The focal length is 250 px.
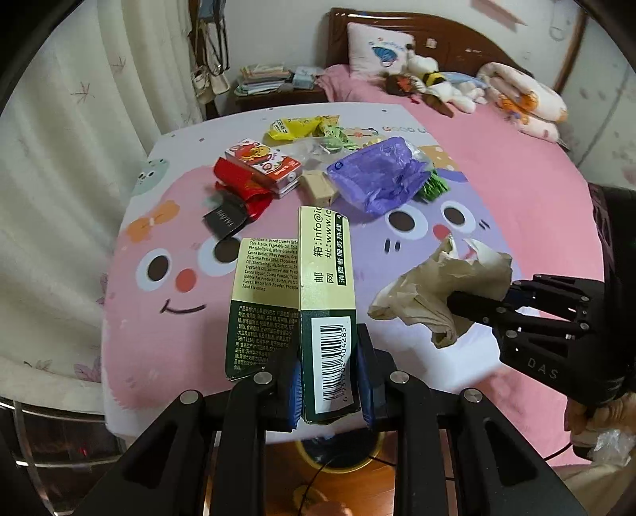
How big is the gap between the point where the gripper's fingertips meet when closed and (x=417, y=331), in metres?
0.179

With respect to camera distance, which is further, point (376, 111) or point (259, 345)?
point (376, 111)

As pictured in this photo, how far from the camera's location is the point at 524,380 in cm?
35.9

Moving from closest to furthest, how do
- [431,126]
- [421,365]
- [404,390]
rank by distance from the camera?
[404,390]
[421,365]
[431,126]

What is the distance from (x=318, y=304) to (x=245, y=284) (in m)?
0.062

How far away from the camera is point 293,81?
3.114 ft

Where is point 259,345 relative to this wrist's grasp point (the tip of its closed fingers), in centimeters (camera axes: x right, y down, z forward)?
(-4.1, 1.0, 0.2)

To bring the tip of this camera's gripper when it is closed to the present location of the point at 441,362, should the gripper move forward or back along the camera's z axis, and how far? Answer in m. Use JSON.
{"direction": "forward", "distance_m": 0.122}

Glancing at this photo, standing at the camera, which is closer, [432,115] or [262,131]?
[262,131]

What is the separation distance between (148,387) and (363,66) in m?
1.439

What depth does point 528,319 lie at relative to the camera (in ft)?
0.400

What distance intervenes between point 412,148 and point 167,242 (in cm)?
41.1

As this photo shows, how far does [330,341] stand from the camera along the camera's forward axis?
10.1 centimetres

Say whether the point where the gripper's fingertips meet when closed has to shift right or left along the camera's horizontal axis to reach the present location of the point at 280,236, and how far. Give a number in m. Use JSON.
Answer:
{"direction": "left", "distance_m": 0.067}

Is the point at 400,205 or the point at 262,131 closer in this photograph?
the point at 400,205

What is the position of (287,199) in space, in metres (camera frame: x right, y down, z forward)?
(-0.065, -0.106, 0.357)

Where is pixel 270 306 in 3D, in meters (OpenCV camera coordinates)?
(-0.035, 0.022, 0.139)

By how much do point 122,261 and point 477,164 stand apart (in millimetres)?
995

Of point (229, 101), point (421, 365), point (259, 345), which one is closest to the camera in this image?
point (259, 345)

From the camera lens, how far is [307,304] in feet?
0.333

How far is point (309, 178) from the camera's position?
0.345m

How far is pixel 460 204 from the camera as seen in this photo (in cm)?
37.9

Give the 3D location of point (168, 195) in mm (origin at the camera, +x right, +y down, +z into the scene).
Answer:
(-295, -133, 359)

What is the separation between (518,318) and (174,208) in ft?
1.540

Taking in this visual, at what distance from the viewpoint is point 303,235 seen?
10.9cm

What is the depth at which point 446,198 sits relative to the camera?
383 millimetres

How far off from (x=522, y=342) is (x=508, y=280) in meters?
0.069
